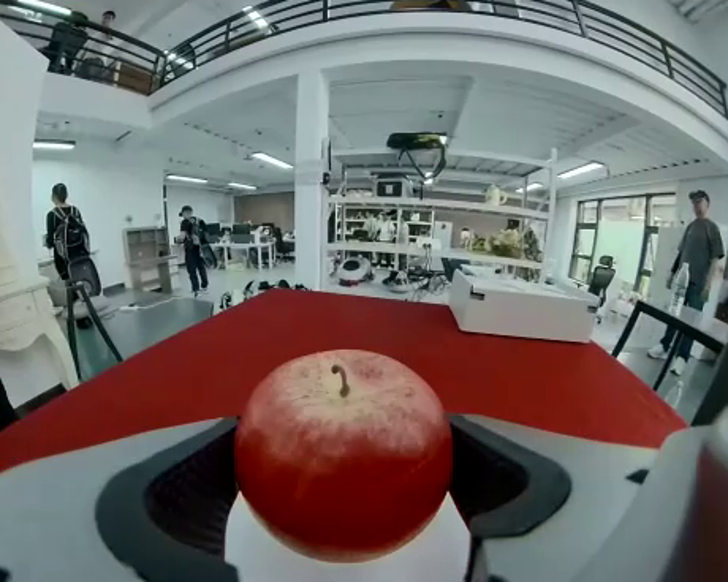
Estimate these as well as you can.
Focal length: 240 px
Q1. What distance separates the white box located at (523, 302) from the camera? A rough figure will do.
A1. 34 cm

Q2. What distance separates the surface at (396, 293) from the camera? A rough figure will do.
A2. 209 cm

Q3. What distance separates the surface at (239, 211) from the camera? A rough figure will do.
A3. 541 cm

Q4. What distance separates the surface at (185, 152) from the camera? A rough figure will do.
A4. 368 cm

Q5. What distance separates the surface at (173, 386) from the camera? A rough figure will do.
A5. 19 cm

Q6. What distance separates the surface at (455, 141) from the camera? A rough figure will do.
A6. 362 cm

